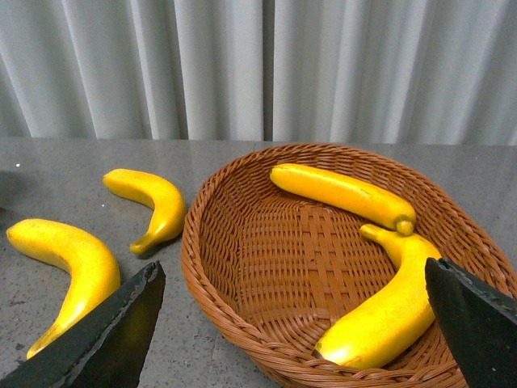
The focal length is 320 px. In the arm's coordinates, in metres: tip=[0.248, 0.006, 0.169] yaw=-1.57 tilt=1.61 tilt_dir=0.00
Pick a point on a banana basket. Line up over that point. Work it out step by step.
Banana basket: pixel (279, 263)
Spot straight below the gripper: below the picture
Offset right in the picture ≈ 0.009 m
Offset up in the picture ≈ 0.177 m
Picture right, in the arm's axes = (cos(yaw), sin(yaw)) = (cos(-1.57), sin(-1.57)) = (0.001, -1.000)
Picture up, in the arm's axes = (-sin(yaw), cos(yaw)) = (1.000, 0.001)
Move = offset right × picture right + offset up × picture up = 0.009 × (0.001, -1.000) + 0.177 × (1.000, 0.001) = (0.177, -0.009) m
New position = tip + move = (0.248, 0.006) + (0.177, -0.009) = (0.425, -0.003) m
Distance to move = √(0.177² + (-0.009)²) = 0.177 m
Lined up before the move (within 0.02 m)? 0.177 ≥ 0.02, so no
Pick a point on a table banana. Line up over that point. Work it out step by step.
Table banana: pixel (343, 191)
Spot straight below the gripper: below the picture
Offset right in the picture ≈ 0.090 m
Offset up in the picture ≈ 0.264 m
Picture right, in the arm's axes = (cos(yaw), sin(yaw)) = (cos(-1.57), sin(-1.57)) = (0.001, -1.000)
Picture up, in the arm's axes = (-sin(yaw), cos(yaw)) = (1.000, 0.001)
Move = offset right × picture right + offset up × picture up = 0.090 × (0.001, -1.000) + 0.264 × (1.000, 0.001) = (0.264, -0.090) m
New position = tip + move = (0.248, 0.006) + (0.264, -0.090) = (0.512, -0.084) m
Distance to move = √(0.264² + (-0.090)²) = 0.279 m
Lined up before the move (within 0.02 m)? 0.279 ≥ 0.02, so no
